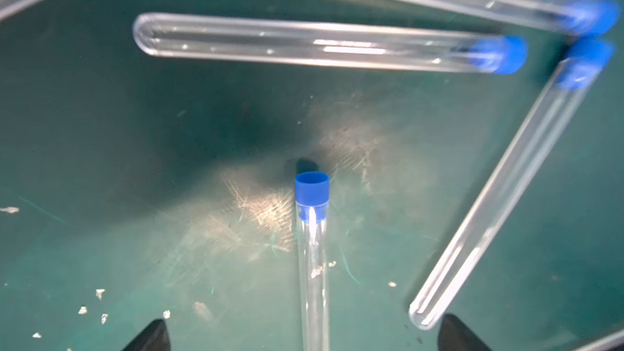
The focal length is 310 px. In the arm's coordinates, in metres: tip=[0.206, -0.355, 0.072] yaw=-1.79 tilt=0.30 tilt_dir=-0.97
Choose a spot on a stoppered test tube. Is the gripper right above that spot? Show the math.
Stoppered test tube: at (314, 278)
Going straight down, the gripper lands at: (280, 218)
Error right in the picture ≈ 0.017 m
Error up in the picture ≈ -0.035 m
Picture right, in the arm's axes = (cos(yaw), sin(yaw)) = (cos(-1.79), sin(-1.79)) = (-0.217, -0.976)
Picture up, in the arm's axes = (-sin(yaw), cos(yaw)) = (0.976, -0.217)
Move = error right × picture right + error up × picture up = 0.017 × (-0.217, -0.976) + (-0.035) × (0.976, -0.217) = (-0.038, -0.009) m
Target = tip + move = (0.206, -0.355) + (-0.038, -0.009) = (0.168, -0.364) m
Length of the move = √((-0.038)² + (-0.009)²) = 0.039 m
Lined up (within 0.02 m)? 0.039 ≥ 0.02, so no
